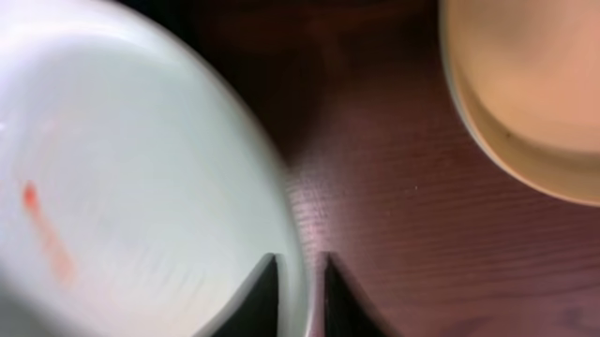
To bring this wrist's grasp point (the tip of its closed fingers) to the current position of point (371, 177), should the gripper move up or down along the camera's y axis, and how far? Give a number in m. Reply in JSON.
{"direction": "up", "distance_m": 0.030}

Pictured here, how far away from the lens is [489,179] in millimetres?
157

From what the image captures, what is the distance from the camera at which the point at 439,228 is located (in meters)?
0.17

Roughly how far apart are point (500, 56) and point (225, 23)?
0.381ft

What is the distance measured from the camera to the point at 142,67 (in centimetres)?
12.9

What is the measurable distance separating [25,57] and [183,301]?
149 mm

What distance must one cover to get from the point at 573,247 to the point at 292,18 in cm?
20.2

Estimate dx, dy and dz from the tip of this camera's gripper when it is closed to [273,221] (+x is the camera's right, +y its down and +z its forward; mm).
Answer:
(-12, -7, 60)

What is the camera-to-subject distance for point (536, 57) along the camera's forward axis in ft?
0.41

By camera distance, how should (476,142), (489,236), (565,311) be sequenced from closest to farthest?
(476,142), (489,236), (565,311)

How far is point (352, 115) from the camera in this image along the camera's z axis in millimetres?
143

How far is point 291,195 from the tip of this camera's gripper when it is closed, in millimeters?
70

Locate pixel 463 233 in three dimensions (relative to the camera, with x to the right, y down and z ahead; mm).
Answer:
(94, 38, 171)

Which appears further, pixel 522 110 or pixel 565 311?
pixel 565 311

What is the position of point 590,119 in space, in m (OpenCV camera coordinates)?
(0.133, -0.022, 0.137)

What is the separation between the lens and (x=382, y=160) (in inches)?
6.02

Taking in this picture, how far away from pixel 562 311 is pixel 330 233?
6.54 inches

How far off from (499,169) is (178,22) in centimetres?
16.8

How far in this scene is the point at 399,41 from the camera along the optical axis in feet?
0.43

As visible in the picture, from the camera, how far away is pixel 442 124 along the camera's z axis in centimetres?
14.5

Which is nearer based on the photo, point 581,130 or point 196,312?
point 581,130

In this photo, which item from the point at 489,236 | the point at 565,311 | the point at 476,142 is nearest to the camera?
the point at 476,142

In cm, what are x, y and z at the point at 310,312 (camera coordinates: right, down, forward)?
(0.9, 9.4, 19.7)

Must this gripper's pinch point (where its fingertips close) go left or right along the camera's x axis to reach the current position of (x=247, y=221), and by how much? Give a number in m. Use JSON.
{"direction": "left", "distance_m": 0.026}

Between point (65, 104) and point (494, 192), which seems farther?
point (494, 192)

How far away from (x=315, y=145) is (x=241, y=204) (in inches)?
1.90

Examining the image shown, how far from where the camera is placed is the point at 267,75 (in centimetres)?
13.6
